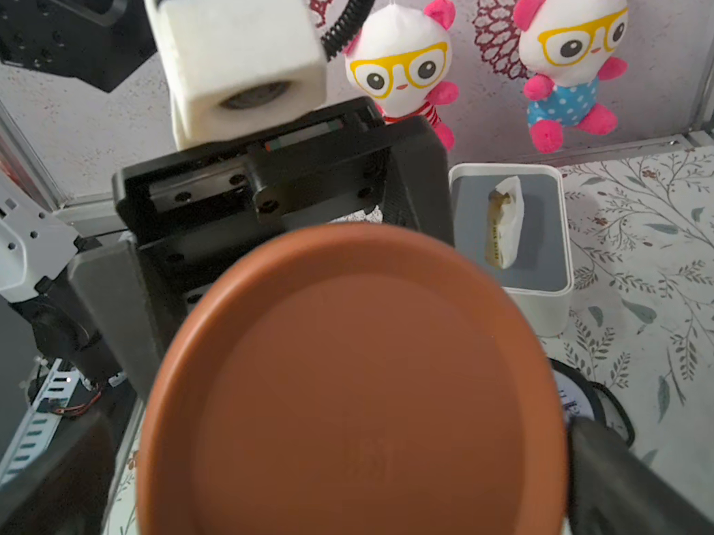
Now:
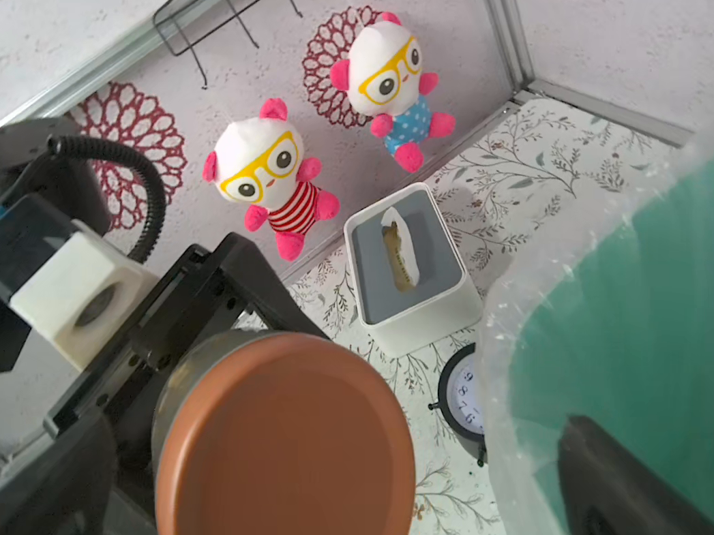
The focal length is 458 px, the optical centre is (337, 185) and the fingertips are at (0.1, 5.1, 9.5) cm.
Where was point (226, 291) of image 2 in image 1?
[370, 178]
